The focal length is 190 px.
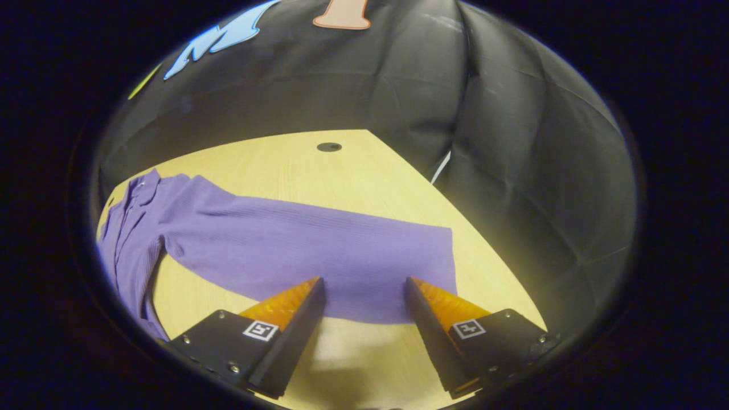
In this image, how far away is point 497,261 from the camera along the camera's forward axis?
176 millimetres

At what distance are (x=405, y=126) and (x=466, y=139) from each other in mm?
181

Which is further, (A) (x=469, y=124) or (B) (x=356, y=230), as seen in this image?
(A) (x=469, y=124)

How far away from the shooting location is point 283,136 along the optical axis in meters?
0.407

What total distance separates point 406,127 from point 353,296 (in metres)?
0.502

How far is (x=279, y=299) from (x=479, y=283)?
0.190m

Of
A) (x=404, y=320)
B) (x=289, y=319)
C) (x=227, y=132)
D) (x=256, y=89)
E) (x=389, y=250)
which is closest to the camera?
(x=289, y=319)

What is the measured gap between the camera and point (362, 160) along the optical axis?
0.333m

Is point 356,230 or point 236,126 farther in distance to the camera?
point 236,126

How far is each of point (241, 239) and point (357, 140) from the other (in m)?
0.355

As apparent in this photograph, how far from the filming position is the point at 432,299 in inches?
3.99

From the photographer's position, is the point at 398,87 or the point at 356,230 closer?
the point at 356,230

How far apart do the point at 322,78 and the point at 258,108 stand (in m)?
0.184

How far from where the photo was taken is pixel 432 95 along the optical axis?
395mm

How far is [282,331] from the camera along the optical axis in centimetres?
6.3

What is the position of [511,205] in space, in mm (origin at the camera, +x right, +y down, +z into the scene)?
(372, -13, 354)

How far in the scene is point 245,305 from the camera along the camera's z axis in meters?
0.117

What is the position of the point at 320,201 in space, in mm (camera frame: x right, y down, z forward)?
(-58, -12, 234)

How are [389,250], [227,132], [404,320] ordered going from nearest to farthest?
[404,320] → [389,250] → [227,132]

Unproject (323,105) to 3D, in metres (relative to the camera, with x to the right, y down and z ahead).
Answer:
(-0.110, -0.315, 0.401)

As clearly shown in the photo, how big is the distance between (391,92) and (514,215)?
1.615ft

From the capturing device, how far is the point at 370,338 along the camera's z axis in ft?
0.372

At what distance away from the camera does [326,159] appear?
32.4cm
